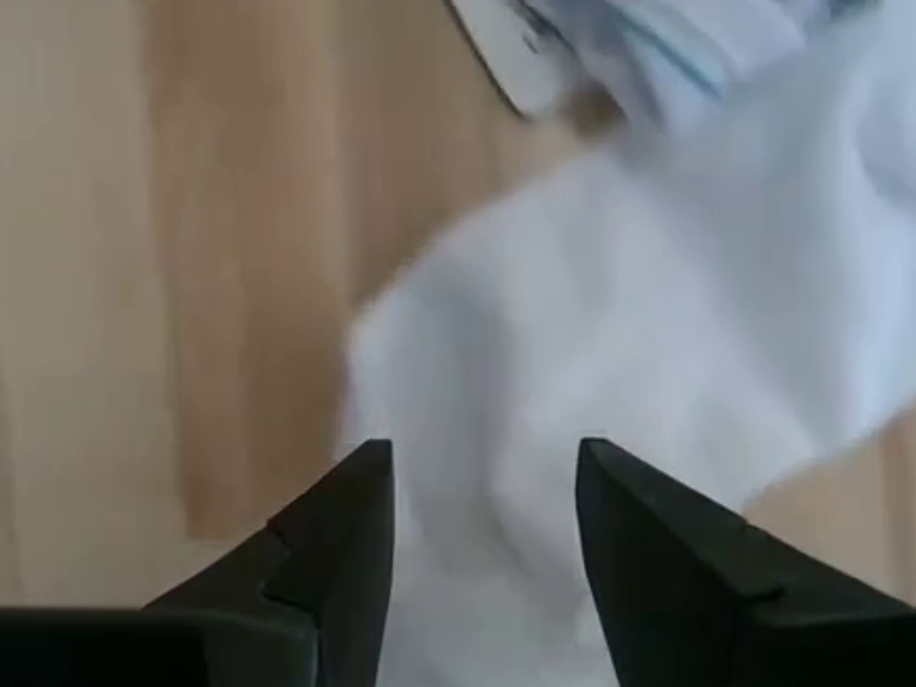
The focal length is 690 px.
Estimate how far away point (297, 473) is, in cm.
15.9
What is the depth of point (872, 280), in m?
0.139
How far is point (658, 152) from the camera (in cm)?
14.6
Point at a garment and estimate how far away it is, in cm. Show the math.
Position in the image: (702, 305)
Opposite edges: (546, 179), (833, 451)
Size in the image = √((833 − 546)² + (451 − 179)²) = 395 px
Physical size ≈ 8.2 cm
Depth = focal length × physical size ÷ size in the image = 690 × 8.2 ÷ 395 = 14.3 cm
